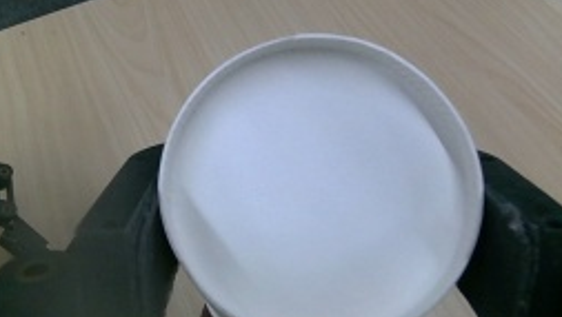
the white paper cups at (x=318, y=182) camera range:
3 inches
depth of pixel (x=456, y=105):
14 inches
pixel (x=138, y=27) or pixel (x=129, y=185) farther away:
Pixel (x=138, y=27)
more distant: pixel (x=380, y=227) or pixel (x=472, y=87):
Pixel (x=472, y=87)
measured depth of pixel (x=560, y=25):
16 inches
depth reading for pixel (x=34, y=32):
16 inches
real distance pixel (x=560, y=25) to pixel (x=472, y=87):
4 inches
